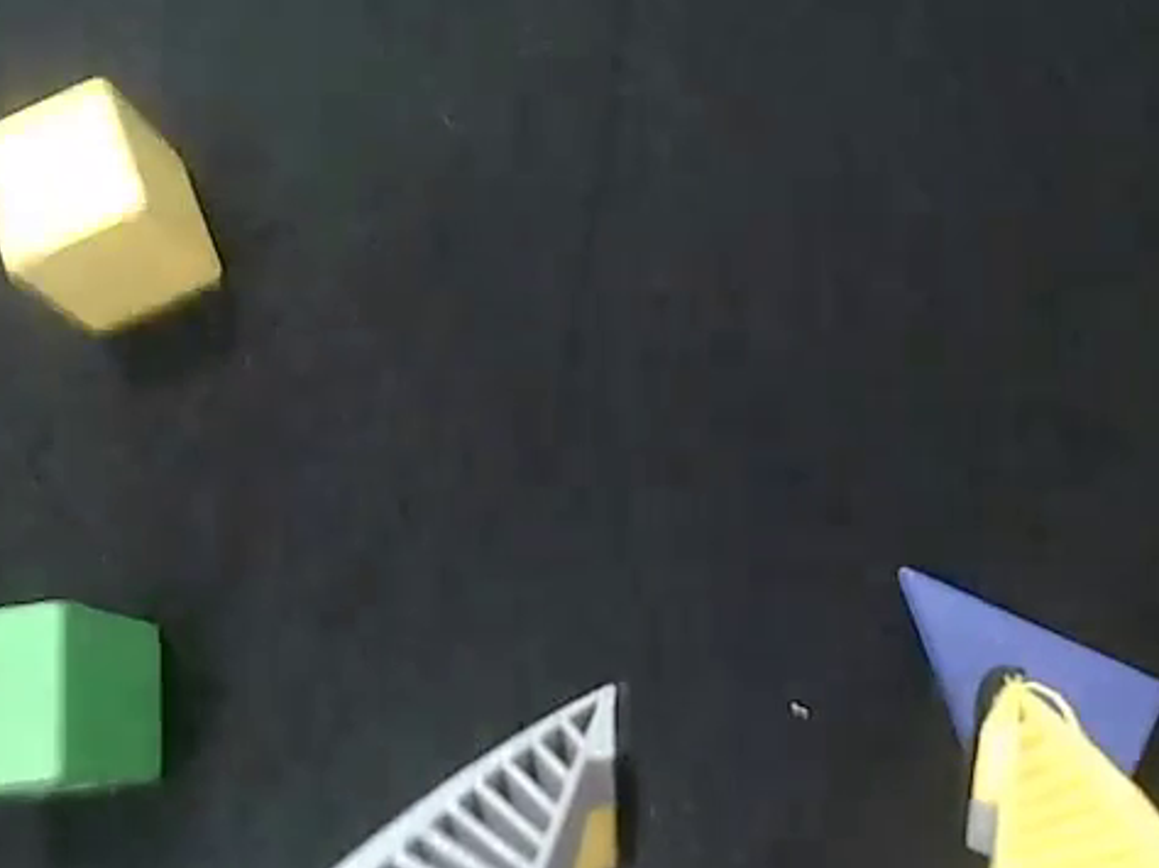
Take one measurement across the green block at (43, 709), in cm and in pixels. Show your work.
Actual size ≈ 3.1 cm
Edge pixels: (39, 602), (47, 792)
Apparent size = √((47 − 39)² + (792 − 602)²) = 190 px
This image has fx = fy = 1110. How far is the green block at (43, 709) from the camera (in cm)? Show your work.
Depth = focal length × actual size ÷ apparent size = 1110 × 3.1 ÷ 190 = 18.1 cm
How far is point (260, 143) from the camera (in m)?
0.24
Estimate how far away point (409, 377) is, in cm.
21.9
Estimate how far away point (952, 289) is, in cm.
20.9
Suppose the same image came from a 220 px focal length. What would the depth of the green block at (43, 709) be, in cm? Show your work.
Depth = focal length × actual size ÷ apparent size = 220 × 3.1 ÷ 190 = 3.6 cm
